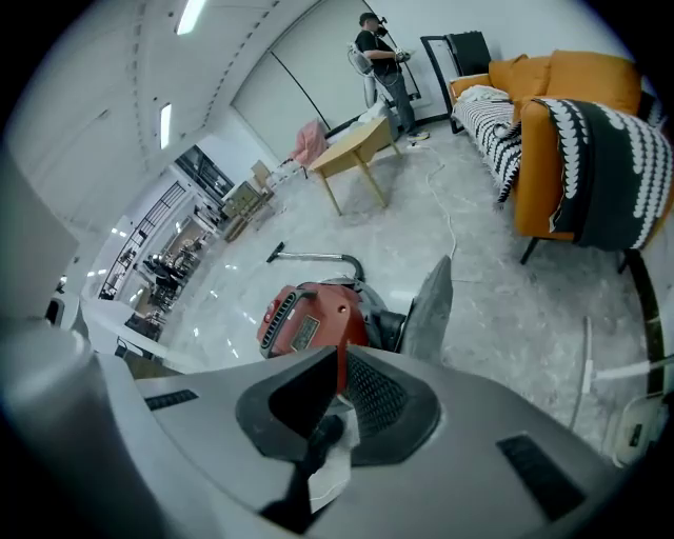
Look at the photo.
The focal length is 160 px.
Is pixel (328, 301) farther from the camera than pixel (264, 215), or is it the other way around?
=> Pixel (264, 215).
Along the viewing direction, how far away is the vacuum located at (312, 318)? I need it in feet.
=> About 0.8 feet.
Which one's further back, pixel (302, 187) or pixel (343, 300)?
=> Pixel (302, 187).
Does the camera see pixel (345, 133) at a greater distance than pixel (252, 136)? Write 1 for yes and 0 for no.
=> 0
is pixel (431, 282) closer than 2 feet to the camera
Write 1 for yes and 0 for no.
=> 1
